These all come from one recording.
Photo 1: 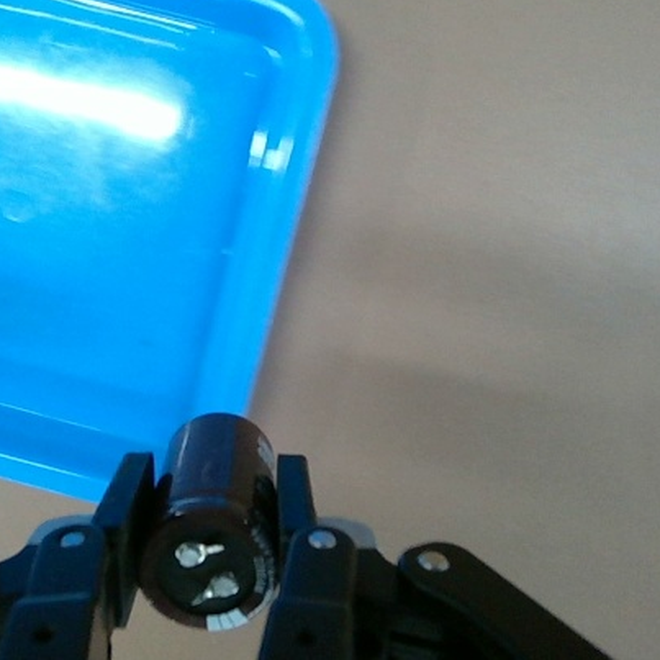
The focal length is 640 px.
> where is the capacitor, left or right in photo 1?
left
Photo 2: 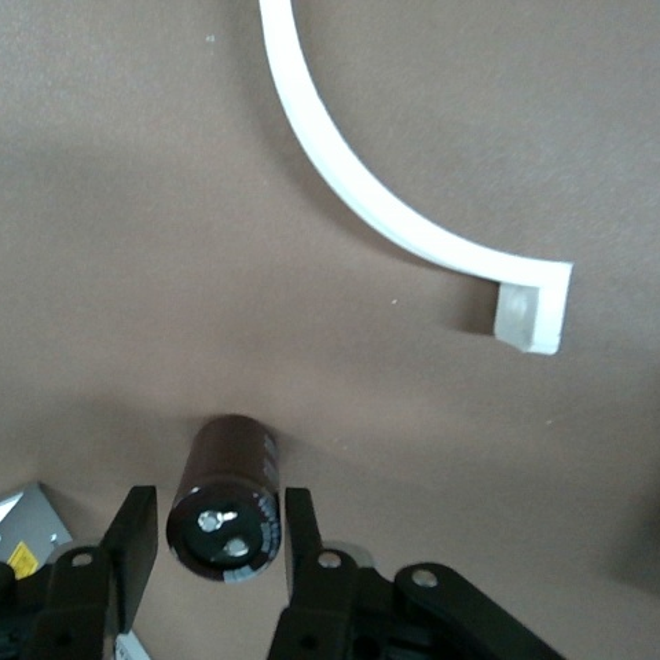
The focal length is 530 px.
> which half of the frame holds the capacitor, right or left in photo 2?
left
